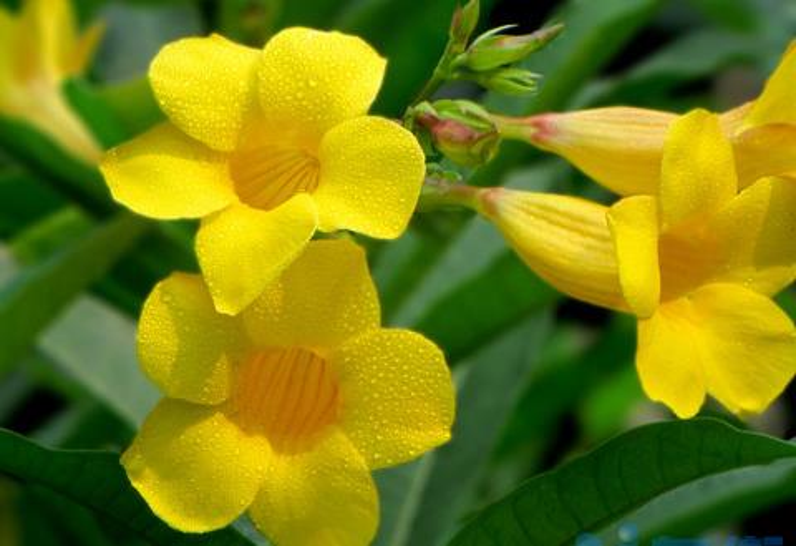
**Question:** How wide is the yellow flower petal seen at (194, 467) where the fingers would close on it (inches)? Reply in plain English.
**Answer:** The yellow flower petal seen at (194, 467) is approximately 1 inch in width.

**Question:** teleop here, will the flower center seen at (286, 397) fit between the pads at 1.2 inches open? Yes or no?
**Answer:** yes

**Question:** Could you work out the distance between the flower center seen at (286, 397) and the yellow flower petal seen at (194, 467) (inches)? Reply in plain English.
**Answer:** The real-world distance between the flower center seen at (286, 397) and the yellow flower petal seen at (194, 467) is approximately 1 inch.

